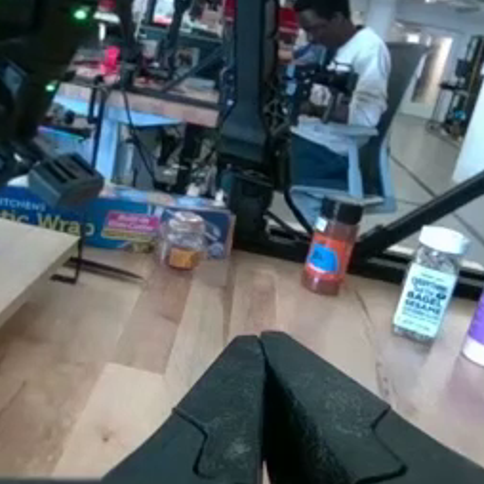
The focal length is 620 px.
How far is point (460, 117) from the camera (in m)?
3.986
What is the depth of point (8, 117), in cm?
42.1
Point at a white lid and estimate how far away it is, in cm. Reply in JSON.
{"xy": [444, 239], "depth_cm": 58.3}
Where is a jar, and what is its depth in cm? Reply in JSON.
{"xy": [431, 275], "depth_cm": 58.4}
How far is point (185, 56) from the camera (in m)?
2.513
